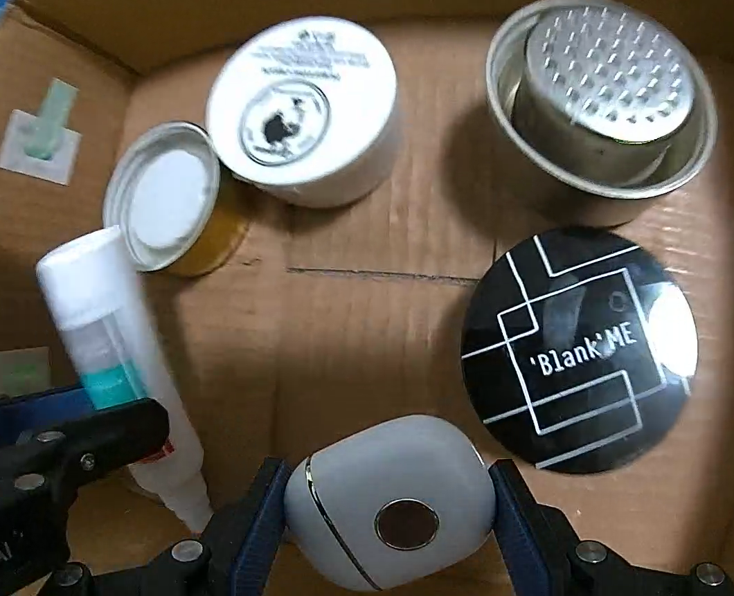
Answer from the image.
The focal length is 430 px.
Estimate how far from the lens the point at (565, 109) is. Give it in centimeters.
9.1
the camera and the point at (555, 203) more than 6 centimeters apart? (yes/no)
Yes
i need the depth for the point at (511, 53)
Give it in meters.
0.105
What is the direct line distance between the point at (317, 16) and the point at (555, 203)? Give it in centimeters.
13.2
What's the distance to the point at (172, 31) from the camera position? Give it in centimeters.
16.4
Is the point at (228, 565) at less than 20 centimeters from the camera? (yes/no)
Yes
